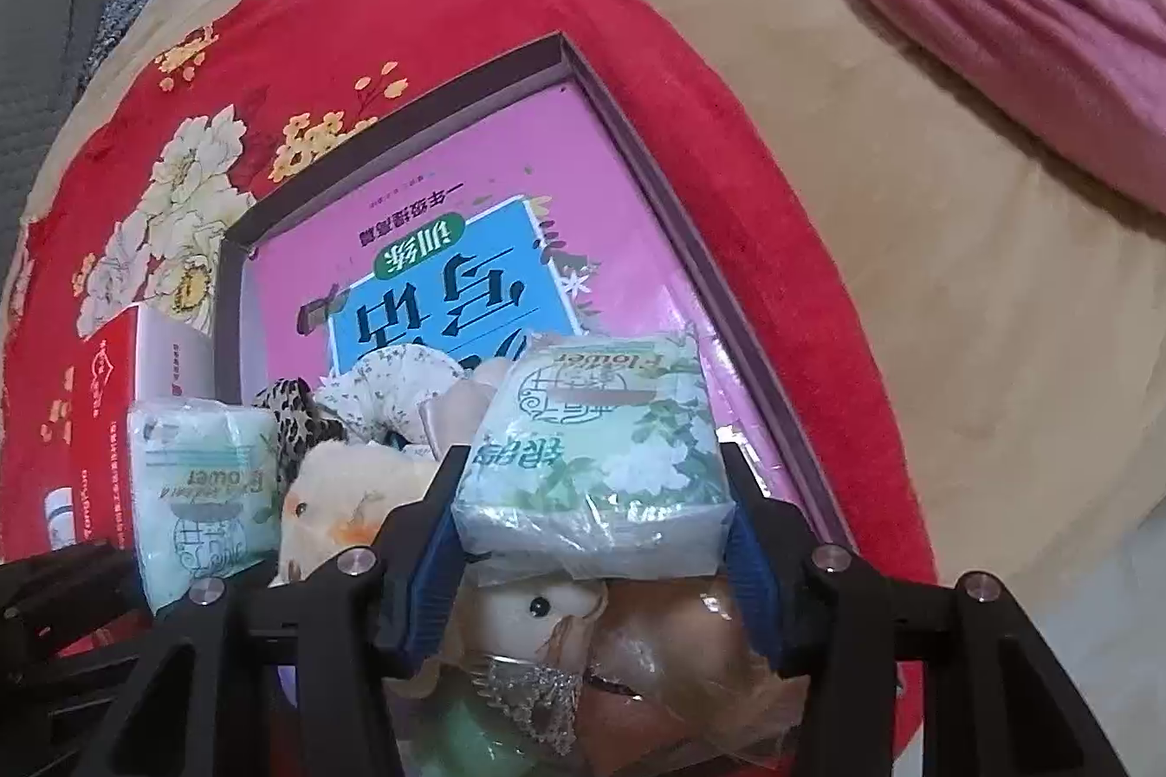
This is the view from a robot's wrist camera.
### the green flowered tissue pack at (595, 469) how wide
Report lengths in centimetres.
5.3 centimetres

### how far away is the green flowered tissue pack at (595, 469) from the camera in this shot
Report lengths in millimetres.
104 millimetres

